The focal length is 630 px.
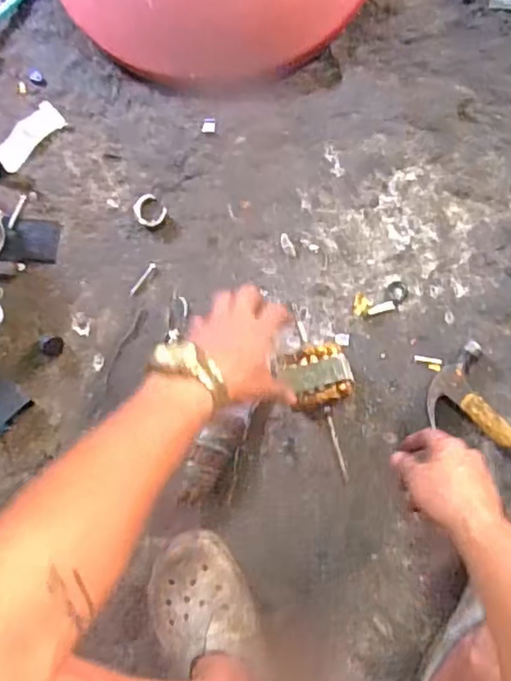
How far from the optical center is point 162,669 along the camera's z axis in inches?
27.65

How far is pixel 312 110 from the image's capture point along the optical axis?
74.4 centimetres

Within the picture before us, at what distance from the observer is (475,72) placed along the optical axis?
2.351ft

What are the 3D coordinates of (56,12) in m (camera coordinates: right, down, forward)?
(-0.227, -0.377, 0.819)

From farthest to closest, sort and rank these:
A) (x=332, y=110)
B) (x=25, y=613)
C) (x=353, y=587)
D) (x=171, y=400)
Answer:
(x=332, y=110) > (x=353, y=587) > (x=171, y=400) > (x=25, y=613)

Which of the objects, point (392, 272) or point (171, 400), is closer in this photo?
point (171, 400)

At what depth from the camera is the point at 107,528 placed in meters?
0.367

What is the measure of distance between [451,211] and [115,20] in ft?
1.380

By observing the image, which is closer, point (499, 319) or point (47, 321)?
point (499, 319)

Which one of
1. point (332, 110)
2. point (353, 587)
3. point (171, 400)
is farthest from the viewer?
point (332, 110)

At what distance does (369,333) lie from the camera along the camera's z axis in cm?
70.5

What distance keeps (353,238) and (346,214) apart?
0.092 feet

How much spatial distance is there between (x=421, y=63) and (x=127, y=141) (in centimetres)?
34.5

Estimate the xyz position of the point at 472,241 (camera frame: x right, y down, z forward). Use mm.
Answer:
(244, -109, 695)

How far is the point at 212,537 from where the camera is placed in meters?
0.692

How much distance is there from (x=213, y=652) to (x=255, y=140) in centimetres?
55.3

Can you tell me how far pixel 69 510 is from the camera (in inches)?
13.57

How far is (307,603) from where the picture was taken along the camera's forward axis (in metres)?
0.675

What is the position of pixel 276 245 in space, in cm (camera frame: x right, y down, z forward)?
(2.7, -10.6, 74.1)

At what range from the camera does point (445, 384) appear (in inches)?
26.00

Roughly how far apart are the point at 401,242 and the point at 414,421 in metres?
0.202

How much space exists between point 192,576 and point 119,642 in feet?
0.484
